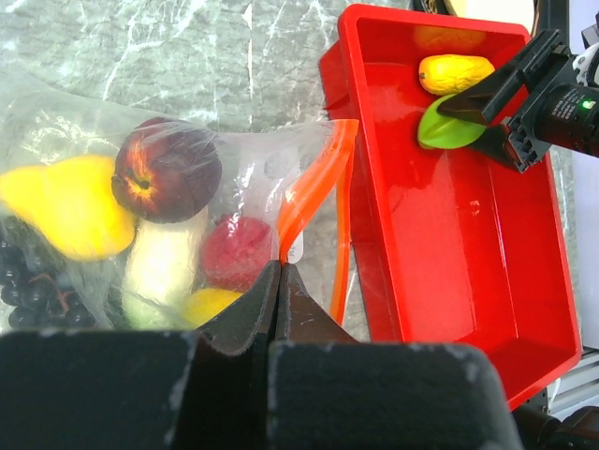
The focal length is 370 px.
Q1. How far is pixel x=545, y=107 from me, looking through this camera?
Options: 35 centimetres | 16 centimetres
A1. 35 centimetres

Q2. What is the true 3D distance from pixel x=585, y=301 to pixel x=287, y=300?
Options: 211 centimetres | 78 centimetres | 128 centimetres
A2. 78 centimetres

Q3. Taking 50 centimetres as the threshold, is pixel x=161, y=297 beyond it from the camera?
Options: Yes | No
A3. No

